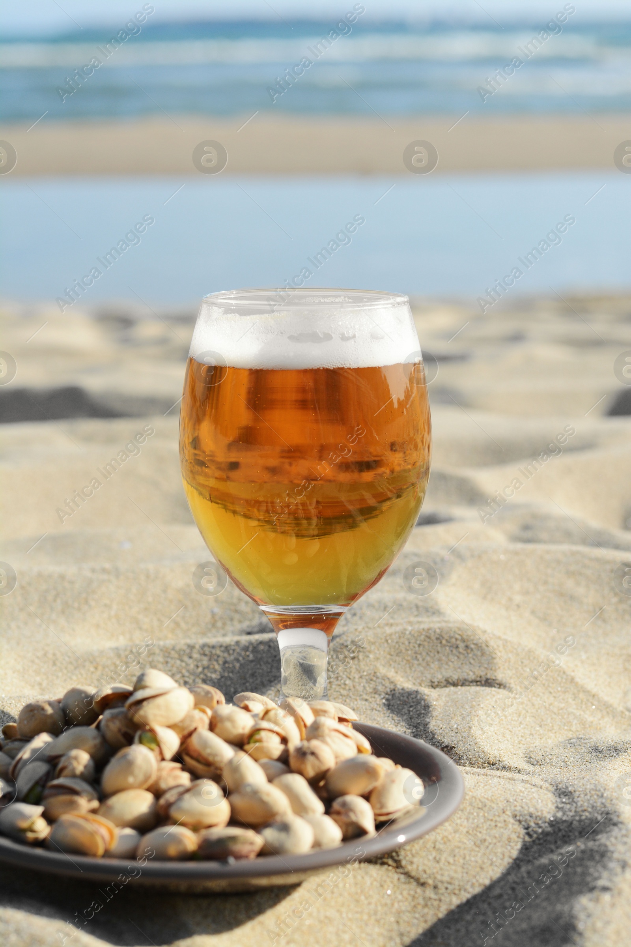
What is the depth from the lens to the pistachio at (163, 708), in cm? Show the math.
Edge pixels: (129, 716), (193, 697)
Actual size across the line of sight ≈ 1.9 cm
Apparent size = √((193 − 129)² + (716 − 697)²) = 67 px
Focal length ≈ 2370 px
Distance = focal length × actual size / apparent size = 2370 × 1.9 / 67 = 67.2 cm
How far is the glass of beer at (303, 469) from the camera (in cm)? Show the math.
Edge pixels: (309, 288), (309, 699)
Actual size across the line of sight ≈ 12.7 cm
Apparent size = 699 − 288 = 411 px
Distance = focal length × actual size / apparent size = 2370 × 12.7 / 411 = 73.2 cm
